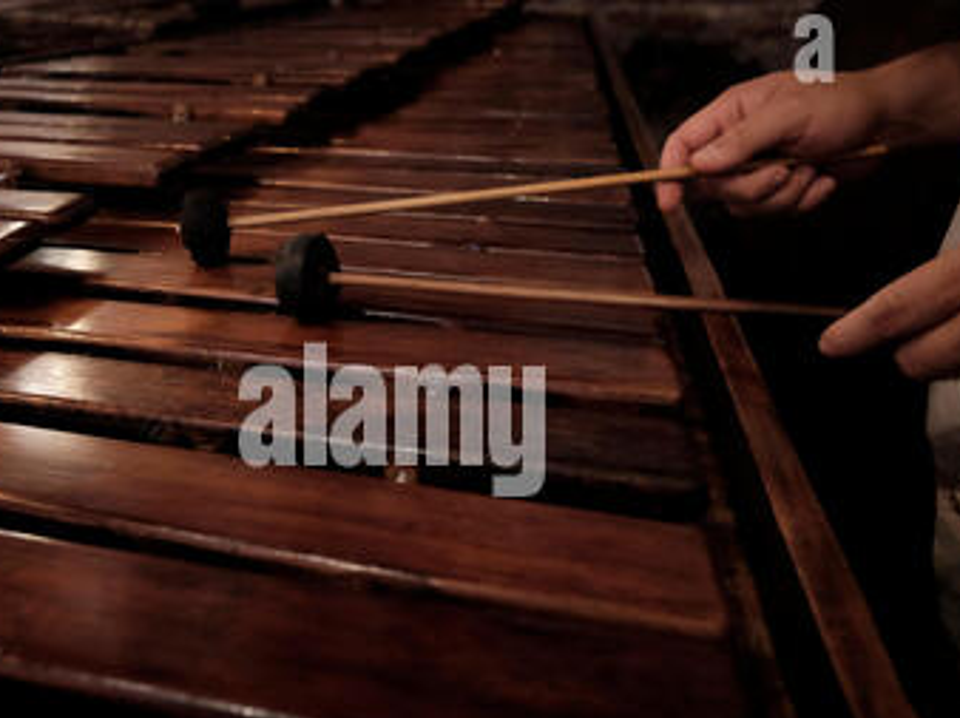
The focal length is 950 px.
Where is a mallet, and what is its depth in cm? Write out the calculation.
Position in the image: (220, 225)
Edges: (180, 225), (884, 151)
Span in pixels = sqrt((884 - 180)^2 + (225 - 151)^2) = 708 px
Physical span ≈ 36.0 cm
Distance from the camera = focal length * physical span / span in pixels = 950 * 36.0 / 708 = 48.3 cm
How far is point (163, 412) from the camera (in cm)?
37.3
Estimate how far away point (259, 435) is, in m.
0.35
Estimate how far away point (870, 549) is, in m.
0.67
